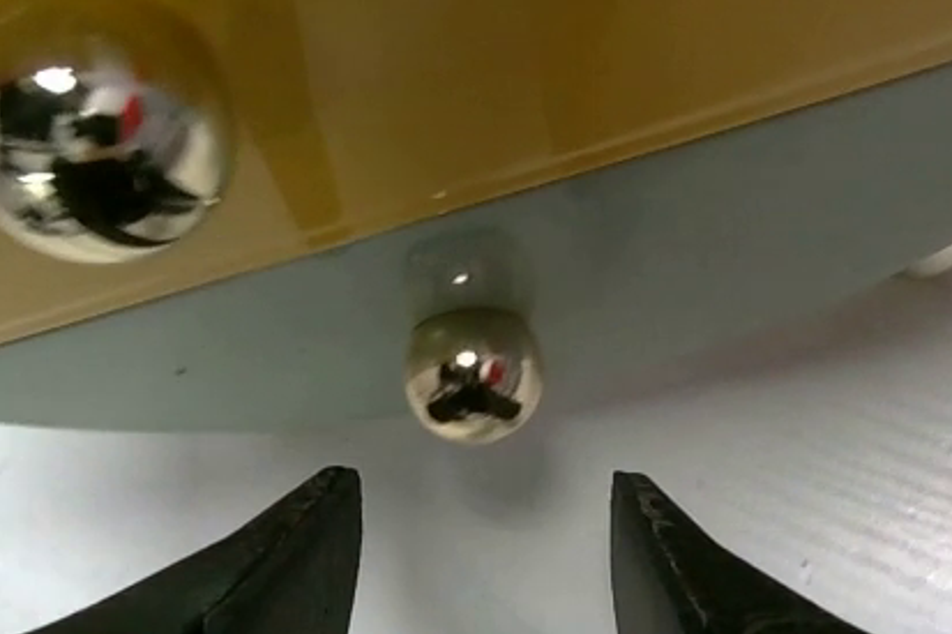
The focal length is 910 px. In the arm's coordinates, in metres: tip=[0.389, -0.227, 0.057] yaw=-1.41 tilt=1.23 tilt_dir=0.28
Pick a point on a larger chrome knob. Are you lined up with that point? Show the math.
Larger chrome knob: at (93, 123)
Going straight down, the gripper lands at: (563, 539)
Gap right in the image ≈ 0.000 m
Gap up in the image ≈ 0.012 m
Image right, in the arm's axes = (cos(yaw), sin(yaw)) = (cos(-1.41), sin(-1.41)) = (0.160, -0.987)
Image up, in the arm's axes = (-sin(yaw), cos(yaw)) = (0.987, 0.160)
Move = gap right × image right + gap up × image up = 0.000 × (0.160, -0.987) + 0.012 × (0.987, 0.160) = (0.012, 0.002) m
Goal = tip + move = (0.389, -0.227) + (0.012, 0.002) = (0.401, -0.225) m
Distance to move = √(0.012² + 0.002²) = 0.012 m
Lined up (within 0.02 m)? 0.012 < 0.02, so yes
